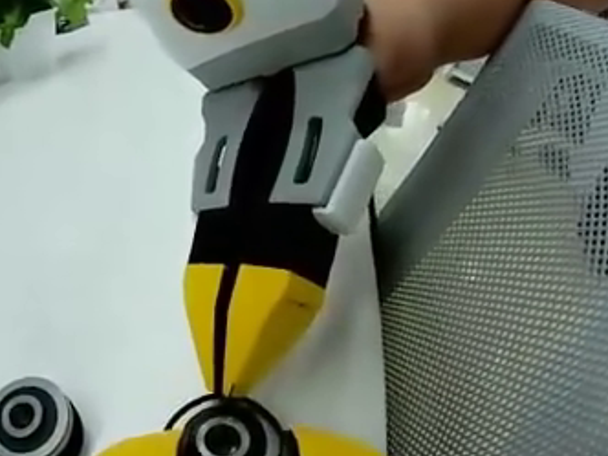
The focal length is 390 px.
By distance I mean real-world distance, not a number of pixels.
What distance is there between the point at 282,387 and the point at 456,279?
0.11 meters

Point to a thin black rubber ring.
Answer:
(191, 407)

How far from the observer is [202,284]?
0.14m

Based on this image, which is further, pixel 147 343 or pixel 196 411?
pixel 147 343

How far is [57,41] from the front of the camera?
0.89 metres

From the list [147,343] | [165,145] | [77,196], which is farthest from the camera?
[165,145]

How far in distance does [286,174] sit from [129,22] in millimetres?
1246

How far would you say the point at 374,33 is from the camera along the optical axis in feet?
0.54

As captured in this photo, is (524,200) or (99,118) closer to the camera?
(524,200)

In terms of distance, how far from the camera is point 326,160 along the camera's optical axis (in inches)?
4.95

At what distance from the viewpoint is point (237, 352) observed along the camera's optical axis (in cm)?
12.1

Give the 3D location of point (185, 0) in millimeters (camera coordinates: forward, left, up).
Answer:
(115, 38, 81)

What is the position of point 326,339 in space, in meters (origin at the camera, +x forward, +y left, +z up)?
(0.184, -0.012, -0.054)

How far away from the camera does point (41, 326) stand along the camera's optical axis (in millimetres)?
165

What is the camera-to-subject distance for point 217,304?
12.9cm

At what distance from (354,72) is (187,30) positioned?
0.06 metres

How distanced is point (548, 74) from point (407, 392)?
7.35 inches

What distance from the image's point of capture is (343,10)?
12.1 centimetres
